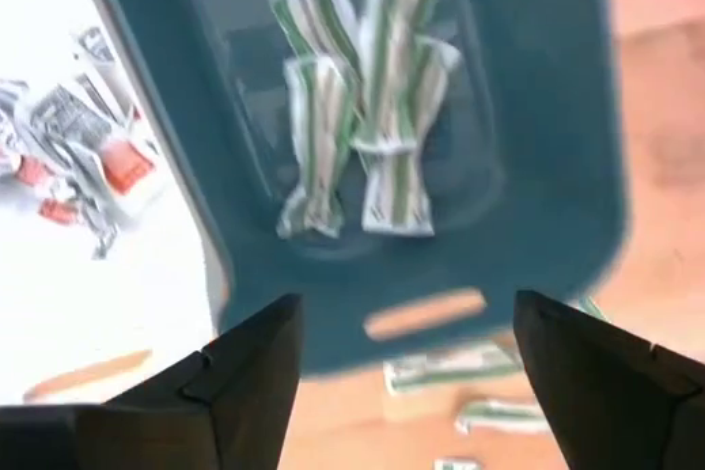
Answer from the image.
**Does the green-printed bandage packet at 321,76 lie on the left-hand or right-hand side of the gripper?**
left

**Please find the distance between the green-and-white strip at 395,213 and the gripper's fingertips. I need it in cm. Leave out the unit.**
9.9

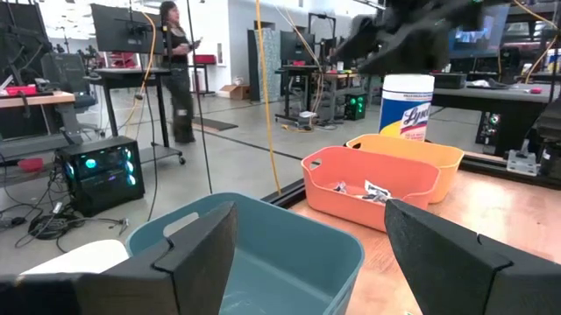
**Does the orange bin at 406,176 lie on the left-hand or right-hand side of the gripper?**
right

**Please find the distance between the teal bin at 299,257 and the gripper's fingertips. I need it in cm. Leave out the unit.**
22.2

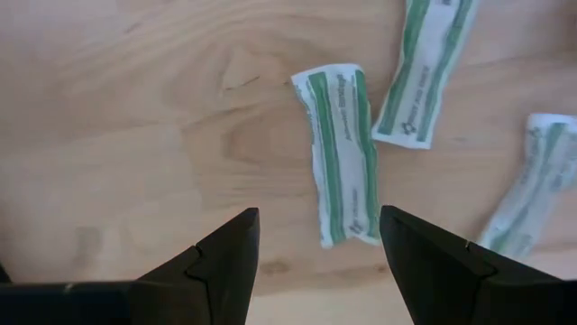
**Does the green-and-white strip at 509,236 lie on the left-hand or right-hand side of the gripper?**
right

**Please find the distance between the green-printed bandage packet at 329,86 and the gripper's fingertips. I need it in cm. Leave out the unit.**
5.4

